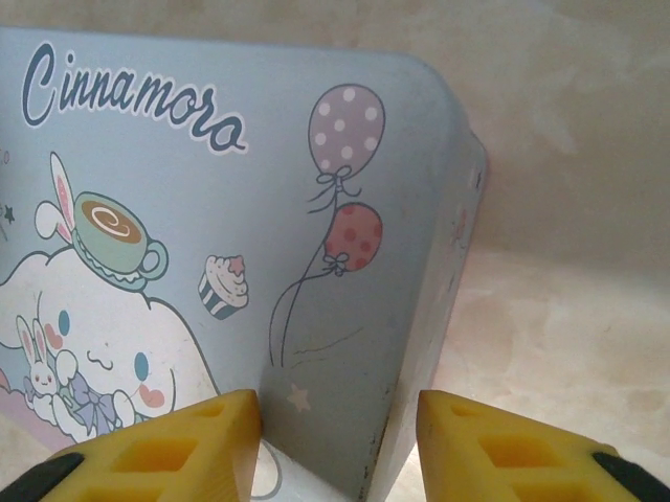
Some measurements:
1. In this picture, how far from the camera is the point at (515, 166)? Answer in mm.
About 132 mm
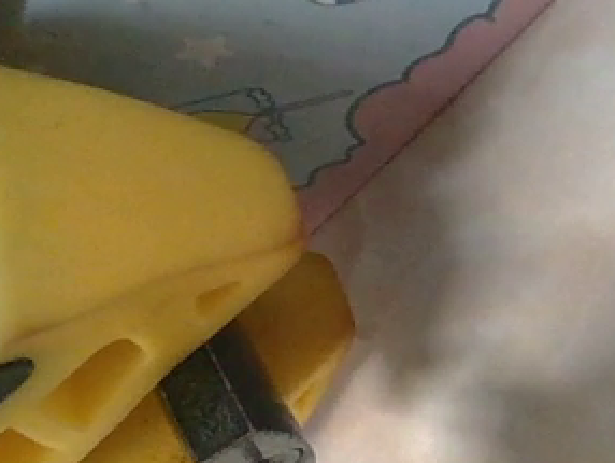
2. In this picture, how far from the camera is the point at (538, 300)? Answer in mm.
About 97 mm
